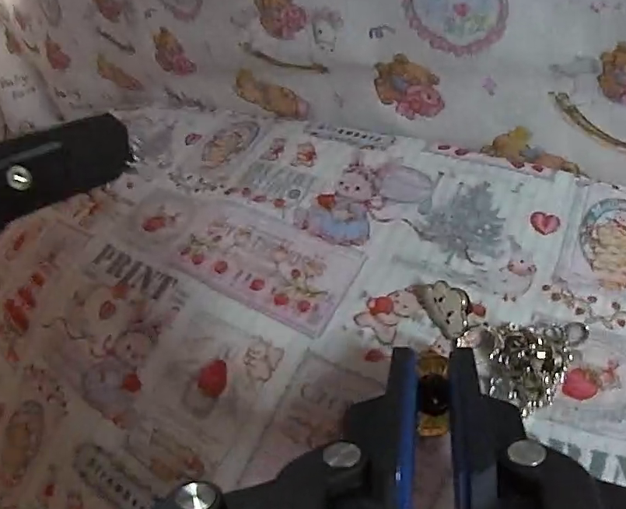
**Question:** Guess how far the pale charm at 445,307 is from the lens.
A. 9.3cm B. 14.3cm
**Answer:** B.

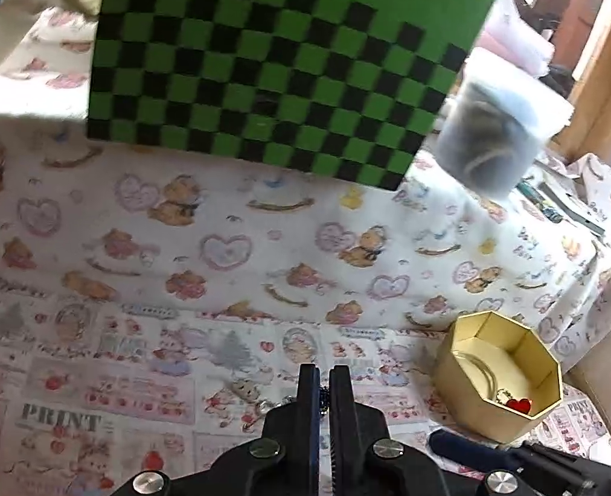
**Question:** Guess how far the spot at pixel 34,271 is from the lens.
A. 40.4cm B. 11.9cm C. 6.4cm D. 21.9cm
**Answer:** D.

